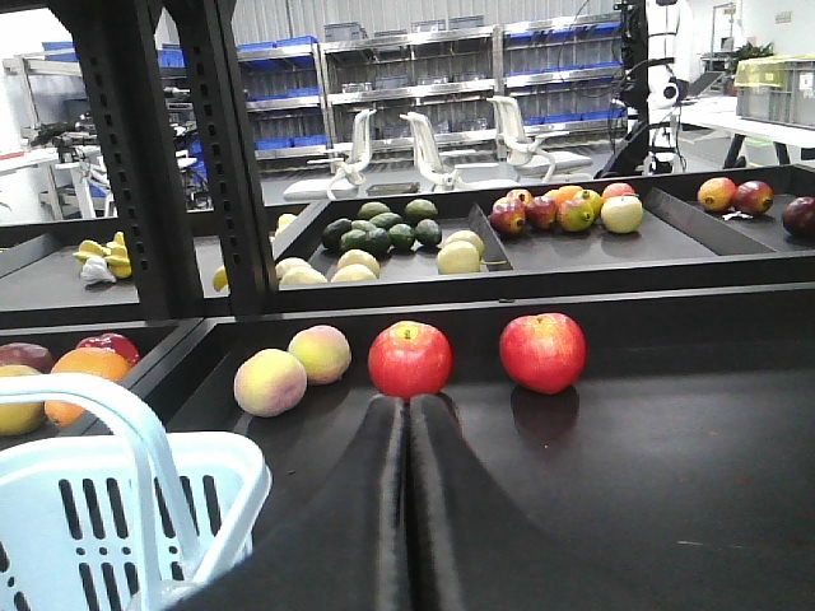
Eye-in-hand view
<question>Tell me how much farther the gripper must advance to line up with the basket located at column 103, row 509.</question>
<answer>241 mm.</answer>
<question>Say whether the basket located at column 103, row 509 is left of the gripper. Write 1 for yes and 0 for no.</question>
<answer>1</answer>
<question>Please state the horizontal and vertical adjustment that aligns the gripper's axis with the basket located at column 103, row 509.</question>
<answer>195 mm to the left; 219 mm down.</answer>
